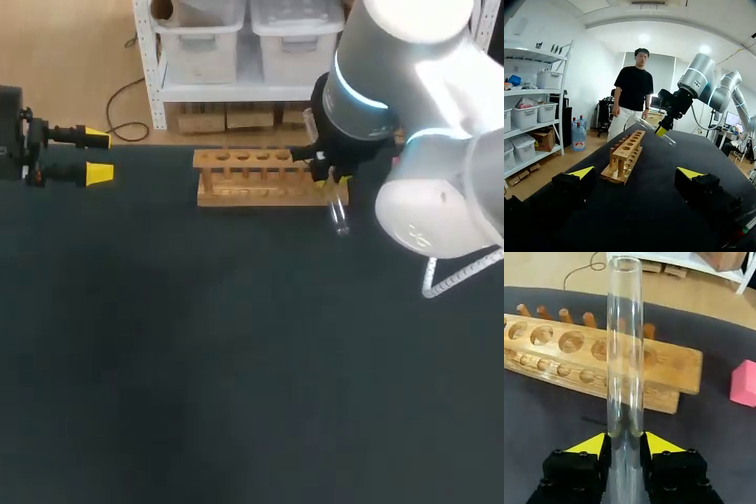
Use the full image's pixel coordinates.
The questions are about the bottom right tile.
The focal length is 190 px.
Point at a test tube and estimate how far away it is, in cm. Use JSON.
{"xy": [623, 365], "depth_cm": 10.7}
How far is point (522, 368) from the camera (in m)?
0.216
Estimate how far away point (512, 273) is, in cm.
155.5
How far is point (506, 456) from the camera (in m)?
0.179
